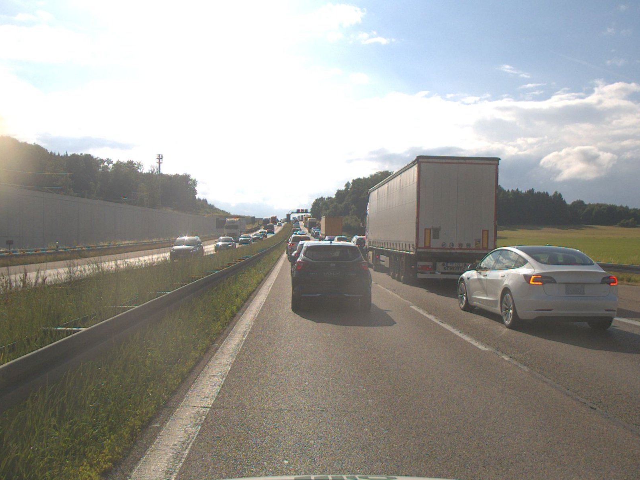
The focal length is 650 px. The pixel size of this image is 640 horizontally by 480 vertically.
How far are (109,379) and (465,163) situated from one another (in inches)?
644

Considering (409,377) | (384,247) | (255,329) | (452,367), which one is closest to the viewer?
(409,377)

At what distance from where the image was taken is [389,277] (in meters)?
26.5

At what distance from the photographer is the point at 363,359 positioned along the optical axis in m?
8.32

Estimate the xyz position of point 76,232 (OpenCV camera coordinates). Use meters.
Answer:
(-27.32, -0.80, 72.03)

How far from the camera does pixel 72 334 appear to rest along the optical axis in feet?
18.2

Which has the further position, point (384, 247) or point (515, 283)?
point (384, 247)

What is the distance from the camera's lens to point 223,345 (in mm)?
9315

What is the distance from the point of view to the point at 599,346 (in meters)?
9.65

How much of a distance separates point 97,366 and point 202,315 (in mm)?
4409

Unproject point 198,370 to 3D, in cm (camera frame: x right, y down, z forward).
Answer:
(-142, 145, 754)

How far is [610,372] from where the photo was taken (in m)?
7.79

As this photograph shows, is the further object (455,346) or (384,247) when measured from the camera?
(384,247)

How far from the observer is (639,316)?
531 inches

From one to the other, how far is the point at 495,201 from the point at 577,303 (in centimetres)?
990

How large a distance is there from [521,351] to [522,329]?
2.45 meters

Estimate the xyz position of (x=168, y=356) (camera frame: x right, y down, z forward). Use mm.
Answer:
(-1723, 1260, 7336)

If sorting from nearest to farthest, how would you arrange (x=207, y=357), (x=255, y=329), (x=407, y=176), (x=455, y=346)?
(x=207, y=357), (x=455, y=346), (x=255, y=329), (x=407, y=176)

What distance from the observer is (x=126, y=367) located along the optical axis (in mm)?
5567

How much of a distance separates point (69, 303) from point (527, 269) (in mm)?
7935

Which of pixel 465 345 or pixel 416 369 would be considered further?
pixel 465 345

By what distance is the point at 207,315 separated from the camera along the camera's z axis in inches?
408

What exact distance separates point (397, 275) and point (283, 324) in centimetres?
1365
